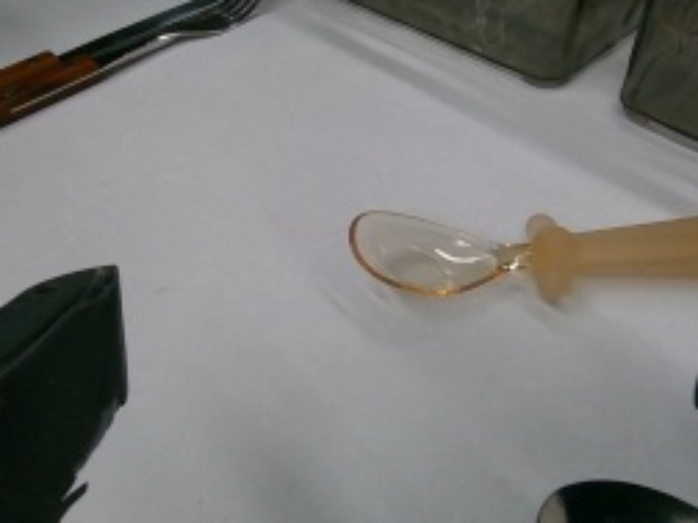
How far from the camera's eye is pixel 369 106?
0.23 metres

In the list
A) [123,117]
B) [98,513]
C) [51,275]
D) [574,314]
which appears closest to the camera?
[98,513]

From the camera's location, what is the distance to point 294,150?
21.5 cm

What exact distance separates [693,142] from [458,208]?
82 mm

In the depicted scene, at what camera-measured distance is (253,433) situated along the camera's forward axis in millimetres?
146

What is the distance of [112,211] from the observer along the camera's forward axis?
0.20m

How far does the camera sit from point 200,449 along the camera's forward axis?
145mm

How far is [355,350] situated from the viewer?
15.8 cm

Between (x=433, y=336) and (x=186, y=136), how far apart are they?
12.8 cm

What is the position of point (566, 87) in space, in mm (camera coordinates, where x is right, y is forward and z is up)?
(81, 222, 65)

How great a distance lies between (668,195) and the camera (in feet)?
0.59

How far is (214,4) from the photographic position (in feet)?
0.96

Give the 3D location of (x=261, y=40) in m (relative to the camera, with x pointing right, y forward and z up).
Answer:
(-0.040, 0.270, 0.101)

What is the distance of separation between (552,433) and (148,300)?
116 mm

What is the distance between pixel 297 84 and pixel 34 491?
20.5 cm

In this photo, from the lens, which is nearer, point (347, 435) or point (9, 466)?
point (9, 466)

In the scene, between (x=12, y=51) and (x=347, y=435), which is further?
(x=12, y=51)

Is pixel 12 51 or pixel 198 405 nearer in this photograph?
pixel 198 405

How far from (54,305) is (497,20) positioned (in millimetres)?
202

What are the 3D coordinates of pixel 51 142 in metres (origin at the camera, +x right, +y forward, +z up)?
(-0.118, 0.236, 0.047)

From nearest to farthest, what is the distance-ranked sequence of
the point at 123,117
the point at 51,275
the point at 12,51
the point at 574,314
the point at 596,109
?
1. the point at 574,314
2. the point at 51,275
3. the point at 596,109
4. the point at 123,117
5. the point at 12,51

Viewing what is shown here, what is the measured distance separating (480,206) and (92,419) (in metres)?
0.14

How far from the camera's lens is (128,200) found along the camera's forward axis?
208 mm
